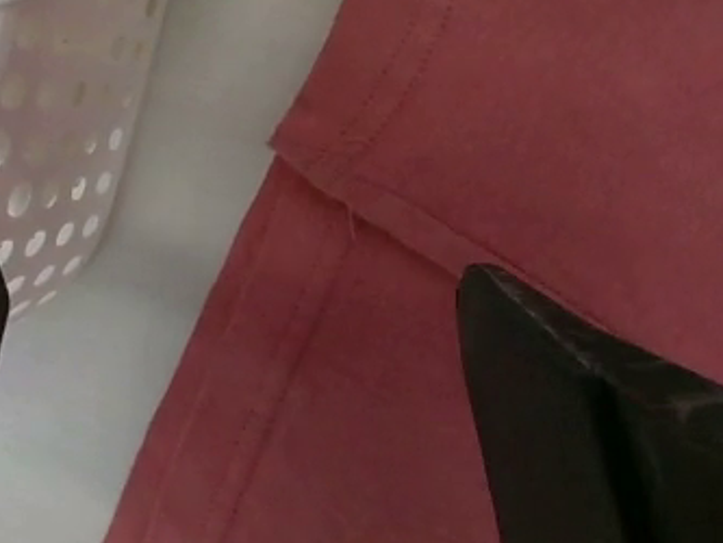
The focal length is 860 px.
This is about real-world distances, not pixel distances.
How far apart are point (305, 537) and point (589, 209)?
10.0 cm

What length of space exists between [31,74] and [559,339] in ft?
0.34

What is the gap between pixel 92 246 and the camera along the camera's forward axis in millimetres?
219

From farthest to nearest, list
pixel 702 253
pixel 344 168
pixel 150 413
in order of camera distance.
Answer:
1. pixel 150 413
2. pixel 344 168
3. pixel 702 253

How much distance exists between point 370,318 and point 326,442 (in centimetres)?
3.1

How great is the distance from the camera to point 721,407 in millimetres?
90

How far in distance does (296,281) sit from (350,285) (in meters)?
0.01

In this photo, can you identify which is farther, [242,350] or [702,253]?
[242,350]

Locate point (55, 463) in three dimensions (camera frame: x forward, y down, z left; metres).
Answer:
(0.233, 0.053, 0.085)

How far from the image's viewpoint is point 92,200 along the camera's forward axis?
0.20 meters

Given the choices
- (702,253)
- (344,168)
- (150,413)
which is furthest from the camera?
(150,413)

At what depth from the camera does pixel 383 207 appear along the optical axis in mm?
198

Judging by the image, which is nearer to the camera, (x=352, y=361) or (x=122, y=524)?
(x=352, y=361)

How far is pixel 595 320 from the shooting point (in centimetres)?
18.4

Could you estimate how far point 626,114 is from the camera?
0.591ft

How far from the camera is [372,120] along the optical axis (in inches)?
7.76

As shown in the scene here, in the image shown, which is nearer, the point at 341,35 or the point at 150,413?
the point at 341,35

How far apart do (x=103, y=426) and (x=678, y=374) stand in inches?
6.56

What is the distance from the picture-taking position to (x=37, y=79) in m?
0.15

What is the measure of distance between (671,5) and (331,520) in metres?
0.14

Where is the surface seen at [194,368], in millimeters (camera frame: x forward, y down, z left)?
(216, 24, 43)

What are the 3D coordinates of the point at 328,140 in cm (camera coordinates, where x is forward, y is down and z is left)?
(20.1, -3.1, 0.8)

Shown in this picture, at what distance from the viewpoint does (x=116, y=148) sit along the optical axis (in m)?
0.20
